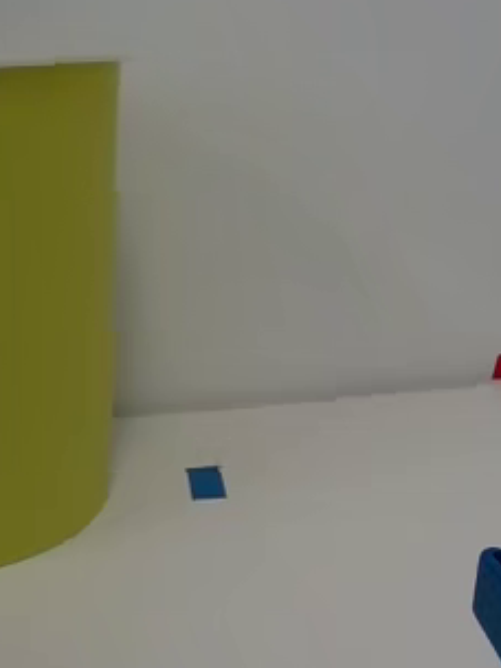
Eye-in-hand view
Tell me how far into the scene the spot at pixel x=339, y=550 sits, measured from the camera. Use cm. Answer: The camera is 41.9 cm from the spot at pixel x=339, y=550.
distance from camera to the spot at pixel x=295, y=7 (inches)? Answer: The camera is 20.0 in from the spot at pixel x=295, y=7.
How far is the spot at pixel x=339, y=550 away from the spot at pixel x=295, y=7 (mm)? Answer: roughly 307 mm
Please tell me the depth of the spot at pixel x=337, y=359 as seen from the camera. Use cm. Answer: I'd say 59.7 cm.
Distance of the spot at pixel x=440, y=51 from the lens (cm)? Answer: Depth: 53.6 cm.
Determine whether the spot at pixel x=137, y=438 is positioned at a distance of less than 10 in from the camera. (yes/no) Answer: no
